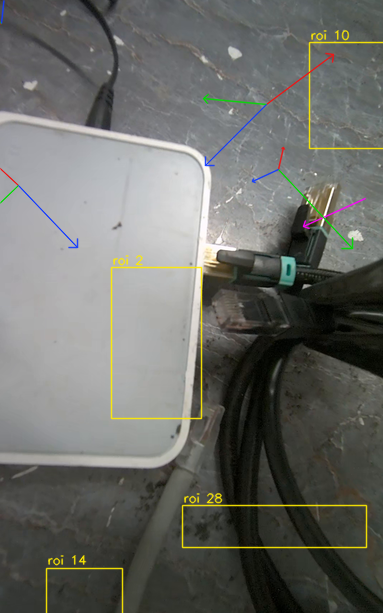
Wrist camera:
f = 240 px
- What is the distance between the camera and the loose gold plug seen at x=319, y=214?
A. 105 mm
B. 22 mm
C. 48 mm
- A
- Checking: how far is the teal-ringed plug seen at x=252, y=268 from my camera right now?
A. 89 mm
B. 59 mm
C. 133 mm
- A
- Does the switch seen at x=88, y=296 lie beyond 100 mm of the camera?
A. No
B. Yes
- A
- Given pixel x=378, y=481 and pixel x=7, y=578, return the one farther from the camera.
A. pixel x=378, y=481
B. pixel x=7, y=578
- A
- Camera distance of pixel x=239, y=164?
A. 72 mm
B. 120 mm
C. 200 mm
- B
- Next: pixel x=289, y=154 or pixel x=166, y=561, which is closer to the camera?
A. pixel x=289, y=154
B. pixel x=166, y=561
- B
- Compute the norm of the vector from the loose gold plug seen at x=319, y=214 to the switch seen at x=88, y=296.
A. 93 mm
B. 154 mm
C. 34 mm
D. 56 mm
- A
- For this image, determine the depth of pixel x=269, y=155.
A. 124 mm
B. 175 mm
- A
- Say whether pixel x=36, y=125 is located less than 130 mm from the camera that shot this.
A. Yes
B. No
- A
